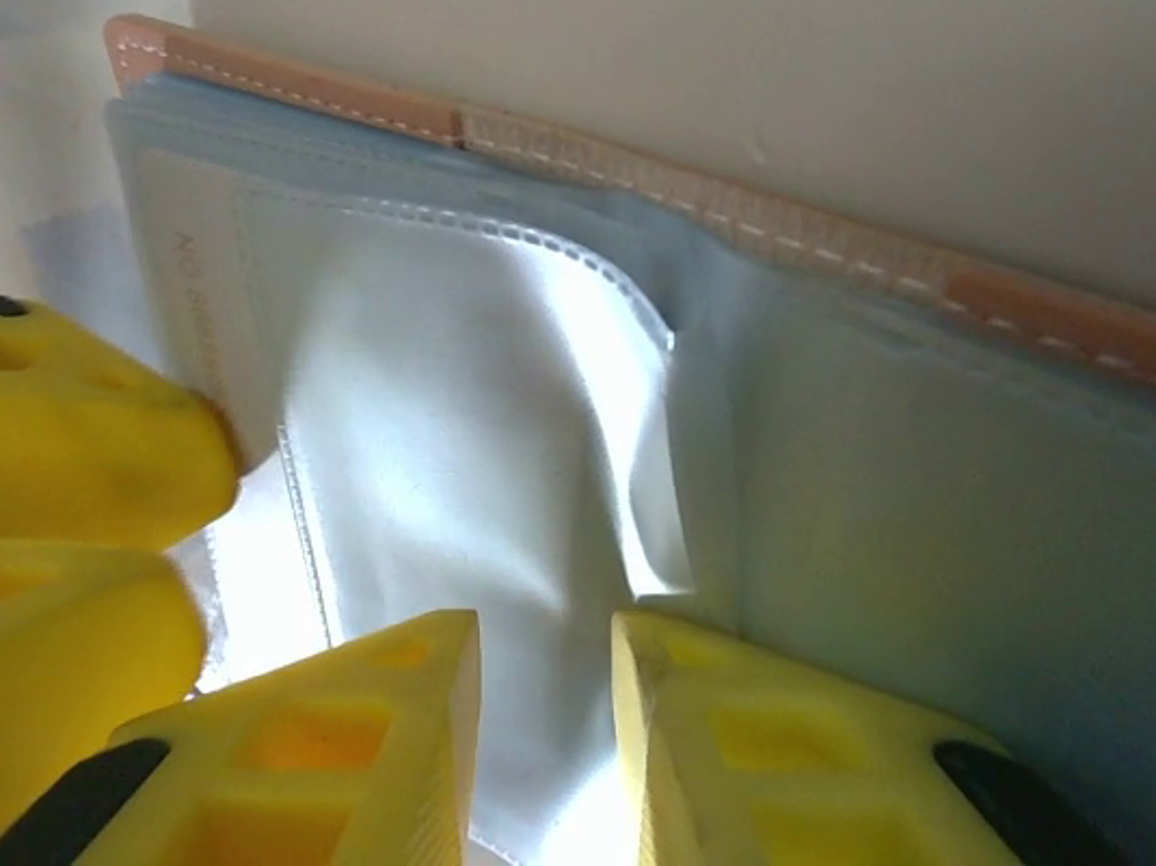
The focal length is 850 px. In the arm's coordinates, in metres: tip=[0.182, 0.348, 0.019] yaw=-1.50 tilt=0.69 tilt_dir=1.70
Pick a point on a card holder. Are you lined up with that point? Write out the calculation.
Card holder: pixel (1064, 331)
Going straight down, the gripper lands at: (552, 651)
Gap right in the image ~ 0.037 m
Gap up in the image ~ 0.051 m
Image right, in the arm's axes = (cos(yaw), sin(yaw)) = (cos(-1.50), sin(-1.50)) = (0.071, -0.997)
Image up, in the arm's axes = (-sin(yaw), cos(yaw)) = (0.997, 0.071)
Move = gap right * image right + gap up * image up = 0.037 * (0.071, -0.997) + 0.051 * (0.997, 0.071) = (0.053, -0.033) m
Goal = tip + move = (0.182, 0.348) + (0.053, -0.033) = (0.235, 0.315) m
Length of the move = sqrt(0.053**2 + (-0.033)**2) = 0.062 m
Lined up (within 0.02 m)? 0.062 >= 0.02, so no
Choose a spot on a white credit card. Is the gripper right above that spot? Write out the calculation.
White credit card: pixel (243, 325)
Going straight down, the gripper lands at: (552, 651)
Gap right in the image ~ -0.045 m
Gap up in the image ~ 0.027 m
Image right, in the arm's axes = (cos(yaw), sin(yaw)) = (cos(-1.50), sin(-1.50)) = (0.071, -0.997)
Image up, in the arm's axes = (-sin(yaw), cos(yaw)) = (0.997, 0.071)
Move = gap right * image right + gap up * image up = -0.045 * (0.071, -0.997) + 0.027 * (0.997, 0.071) = (0.024, 0.047) m
Goal = tip + move = (0.182, 0.348) + (0.024, 0.047) = (0.206, 0.395) m
Length of the move = sqrt(0.024**2 + 0.047**2) = 0.053 m
Lined up (within 0.02 m)? 0.053 >= 0.02, so no
